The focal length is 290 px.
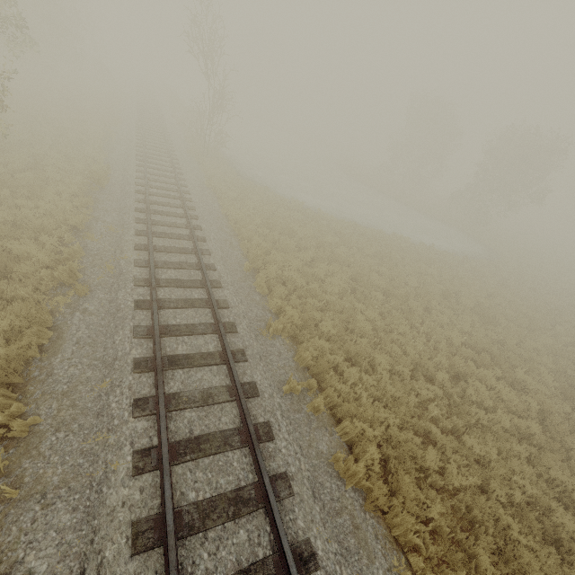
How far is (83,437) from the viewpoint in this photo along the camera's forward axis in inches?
192

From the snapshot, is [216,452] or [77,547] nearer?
[77,547]

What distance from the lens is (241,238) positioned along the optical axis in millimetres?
13422

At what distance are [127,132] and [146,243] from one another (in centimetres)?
1656

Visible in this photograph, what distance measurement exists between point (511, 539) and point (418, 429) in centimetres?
261

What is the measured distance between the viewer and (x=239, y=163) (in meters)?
26.9

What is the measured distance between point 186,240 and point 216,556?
30.6 feet

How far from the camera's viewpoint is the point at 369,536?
5.05 metres

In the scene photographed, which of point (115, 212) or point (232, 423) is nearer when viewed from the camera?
point (232, 423)

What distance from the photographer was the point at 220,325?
7508 millimetres

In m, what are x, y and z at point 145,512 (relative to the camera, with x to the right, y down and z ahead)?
(-2.09, 3.32, 4.24)

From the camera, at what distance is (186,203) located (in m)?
13.8

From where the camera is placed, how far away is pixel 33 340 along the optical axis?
6.03 metres

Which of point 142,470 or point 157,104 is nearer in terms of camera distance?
point 142,470

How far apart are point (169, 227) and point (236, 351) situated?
6666 mm

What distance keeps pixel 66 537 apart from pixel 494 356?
13.6 meters

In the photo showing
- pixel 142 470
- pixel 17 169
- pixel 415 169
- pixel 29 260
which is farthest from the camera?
pixel 415 169

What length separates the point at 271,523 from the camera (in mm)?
4539

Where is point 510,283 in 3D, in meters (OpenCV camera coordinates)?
(15.81, -0.29, 20.36)

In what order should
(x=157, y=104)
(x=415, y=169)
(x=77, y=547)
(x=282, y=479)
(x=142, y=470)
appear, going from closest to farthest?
1. (x=77, y=547)
2. (x=142, y=470)
3. (x=282, y=479)
4. (x=157, y=104)
5. (x=415, y=169)

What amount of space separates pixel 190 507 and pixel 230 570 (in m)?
0.99
